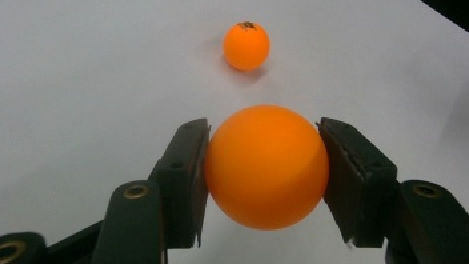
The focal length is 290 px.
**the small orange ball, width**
roughly 3.4 centimeters

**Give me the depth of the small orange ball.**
roughly 7.0 centimeters

